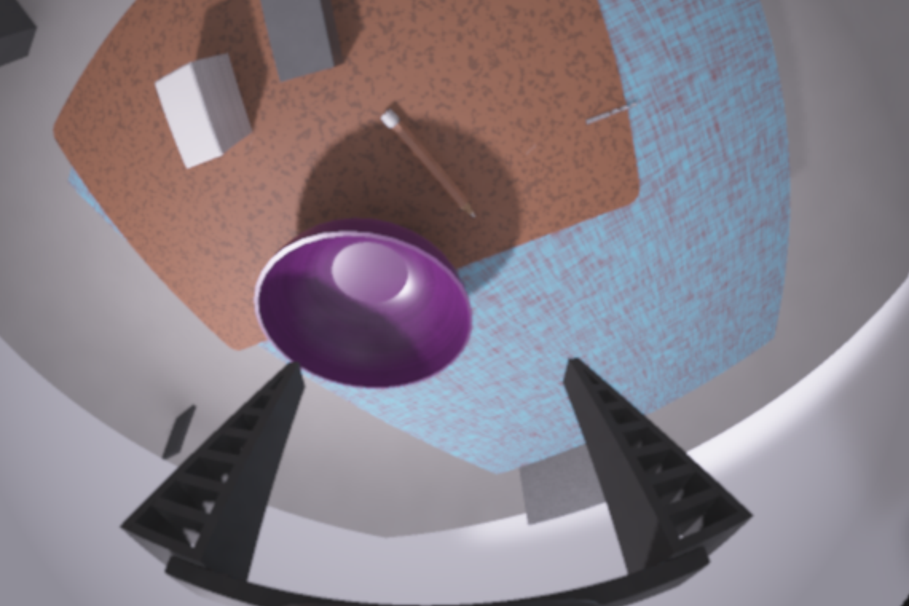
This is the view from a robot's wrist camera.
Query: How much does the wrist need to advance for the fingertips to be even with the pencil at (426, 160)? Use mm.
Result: That'd be 192 millimetres.
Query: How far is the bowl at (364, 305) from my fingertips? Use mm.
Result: Estimated at 268 millimetres.
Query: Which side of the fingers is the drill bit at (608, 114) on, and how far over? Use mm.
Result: Best guess: 155 millimetres right.
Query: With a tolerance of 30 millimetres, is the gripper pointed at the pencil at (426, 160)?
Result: No.
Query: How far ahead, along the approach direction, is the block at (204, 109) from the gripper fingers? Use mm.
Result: 124 millimetres ahead.
